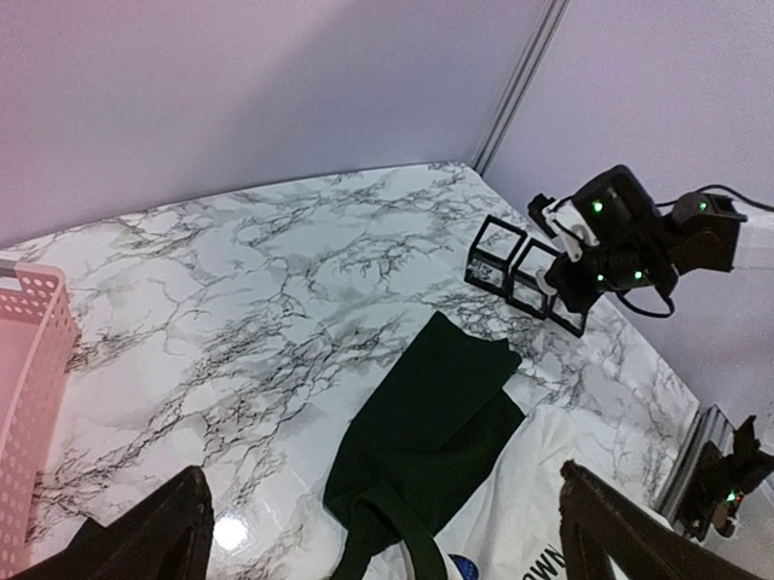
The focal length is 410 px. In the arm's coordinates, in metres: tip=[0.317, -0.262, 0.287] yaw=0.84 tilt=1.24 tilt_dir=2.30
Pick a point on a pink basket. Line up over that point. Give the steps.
Pink basket: at (39, 331)
Spot straight below the gripper: (280, 571)
Offset right in the image: about -0.239 m
Offset up in the image: about 0.126 m
Image right, in the arm's axes = (cos(yaw), sin(yaw)) = (cos(0.84), sin(0.84)) = (0.667, 0.745)
Image up, in the arm's axes = (-sin(yaw), cos(yaw)) = (-0.745, 0.667)
Move = offset right * image right + offset up * image up = -0.239 * (0.667, 0.745) + 0.126 * (-0.745, 0.667) = (-0.253, -0.094) m
New position = tip + move = (0.317, -0.262) + (-0.253, -0.094) = (0.064, -0.356) m
Length of the move = sqrt((-0.253)^2 + (-0.094)^2) = 0.270 m
Lined up before the move (within 0.02 m)? 0.270 >= 0.02, so no
